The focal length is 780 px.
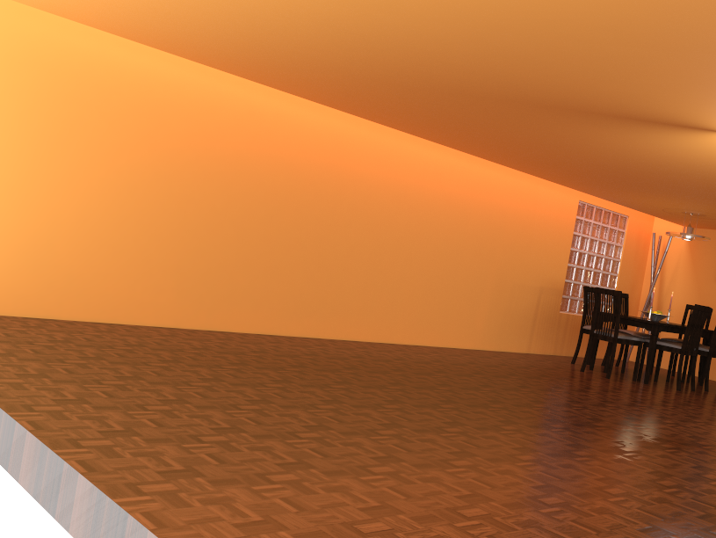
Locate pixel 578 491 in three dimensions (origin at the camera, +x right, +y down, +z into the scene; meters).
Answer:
(0.81, 0.82, 2.83)

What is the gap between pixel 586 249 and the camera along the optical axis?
8642 millimetres

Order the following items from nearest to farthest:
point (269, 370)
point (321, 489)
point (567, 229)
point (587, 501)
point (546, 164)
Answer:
point (321, 489)
point (587, 501)
point (269, 370)
point (546, 164)
point (567, 229)

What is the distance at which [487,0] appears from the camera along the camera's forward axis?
283 centimetres

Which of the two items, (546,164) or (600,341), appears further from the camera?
(600,341)

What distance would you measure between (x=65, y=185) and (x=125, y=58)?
89 centimetres

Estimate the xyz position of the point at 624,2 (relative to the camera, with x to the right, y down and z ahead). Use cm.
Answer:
(90, -90, 260)

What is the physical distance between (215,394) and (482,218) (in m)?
4.45

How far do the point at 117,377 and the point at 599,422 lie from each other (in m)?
2.68

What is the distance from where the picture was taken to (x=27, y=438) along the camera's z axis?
247 cm

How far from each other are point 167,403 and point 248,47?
6.67 feet

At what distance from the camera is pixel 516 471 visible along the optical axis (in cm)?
298

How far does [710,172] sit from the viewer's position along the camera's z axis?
17.8 feet

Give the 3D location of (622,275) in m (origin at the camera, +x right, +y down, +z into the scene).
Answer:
(3.15, 0.08, 9.18)

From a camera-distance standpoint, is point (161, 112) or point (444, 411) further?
point (161, 112)

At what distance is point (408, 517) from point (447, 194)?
505cm

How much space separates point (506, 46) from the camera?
3.34 m

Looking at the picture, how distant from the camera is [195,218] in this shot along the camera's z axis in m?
5.44

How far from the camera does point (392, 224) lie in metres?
6.65

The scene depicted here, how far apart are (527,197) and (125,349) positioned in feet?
15.7

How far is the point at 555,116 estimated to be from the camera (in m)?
4.53

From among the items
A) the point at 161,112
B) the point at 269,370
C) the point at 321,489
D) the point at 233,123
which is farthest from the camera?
the point at 233,123

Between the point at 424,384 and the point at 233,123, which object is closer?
the point at 424,384
